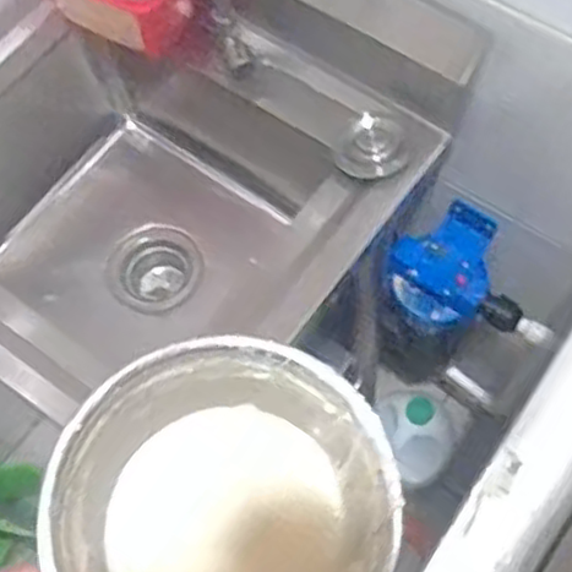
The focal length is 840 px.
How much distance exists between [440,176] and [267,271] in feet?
1.057

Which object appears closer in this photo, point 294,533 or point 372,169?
point 294,533

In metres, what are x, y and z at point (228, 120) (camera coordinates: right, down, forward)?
(-0.082, -0.238, 1.214)

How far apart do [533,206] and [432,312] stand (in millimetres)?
214

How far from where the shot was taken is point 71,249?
3.698ft

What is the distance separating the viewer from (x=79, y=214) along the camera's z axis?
1.122 meters

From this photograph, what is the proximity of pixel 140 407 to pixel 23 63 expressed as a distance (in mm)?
573

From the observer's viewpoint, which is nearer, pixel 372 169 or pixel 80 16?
pixel 372 169

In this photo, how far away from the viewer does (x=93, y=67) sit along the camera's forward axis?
1.027 m

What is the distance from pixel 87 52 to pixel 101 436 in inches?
24.60

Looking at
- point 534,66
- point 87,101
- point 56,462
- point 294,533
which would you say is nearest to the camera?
point 56,462

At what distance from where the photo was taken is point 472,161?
3.355 feet

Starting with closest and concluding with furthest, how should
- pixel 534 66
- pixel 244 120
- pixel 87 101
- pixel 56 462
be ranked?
pixel 56 462 → pixel 534 66 → pixel 87 101 → pixel 244 120

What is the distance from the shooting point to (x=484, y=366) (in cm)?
146.8

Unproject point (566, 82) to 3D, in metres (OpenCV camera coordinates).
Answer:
(0.270, -0.195, 0.800)

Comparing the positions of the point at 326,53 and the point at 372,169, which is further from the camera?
the point at 326,53

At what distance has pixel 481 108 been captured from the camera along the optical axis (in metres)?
0.936

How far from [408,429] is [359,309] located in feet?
0.881

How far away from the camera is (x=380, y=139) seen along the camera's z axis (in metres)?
0.852

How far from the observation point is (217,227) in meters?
1.210

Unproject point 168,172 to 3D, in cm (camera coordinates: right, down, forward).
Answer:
(-16.1, -15.6, 115.9)

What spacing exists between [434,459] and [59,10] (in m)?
0.816

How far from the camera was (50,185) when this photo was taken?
109.8 centimetres
